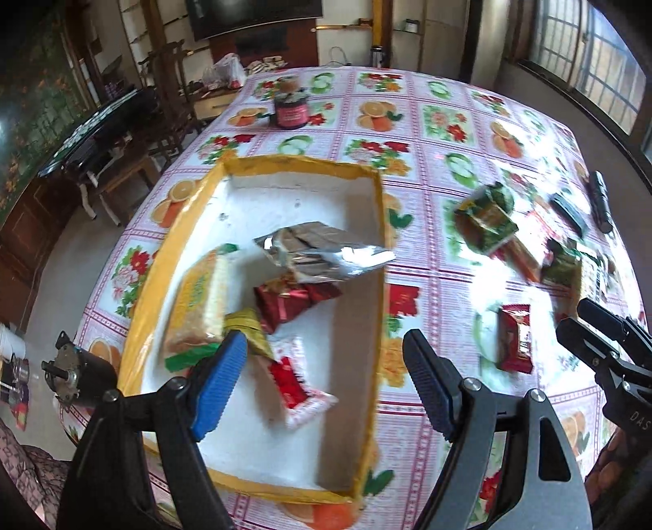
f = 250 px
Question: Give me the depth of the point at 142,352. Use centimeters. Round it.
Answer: ~16 cm

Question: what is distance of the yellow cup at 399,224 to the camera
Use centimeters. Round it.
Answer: The camera can't see the yellow cup from here.

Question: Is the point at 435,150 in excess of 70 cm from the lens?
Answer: no

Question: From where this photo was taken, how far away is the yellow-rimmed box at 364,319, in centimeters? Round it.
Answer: ~19 cm

